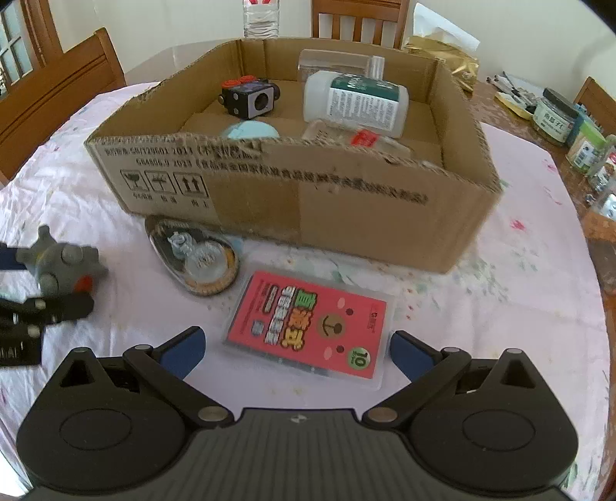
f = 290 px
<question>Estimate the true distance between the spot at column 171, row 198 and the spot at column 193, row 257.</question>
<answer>About 4.2 cm</answer>
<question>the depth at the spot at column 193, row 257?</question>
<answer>About 16.8 cm</answer>
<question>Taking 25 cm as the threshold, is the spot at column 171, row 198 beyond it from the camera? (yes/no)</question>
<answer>No</answer>
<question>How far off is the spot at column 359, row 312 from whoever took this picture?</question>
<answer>About 15.7 cm</answer>
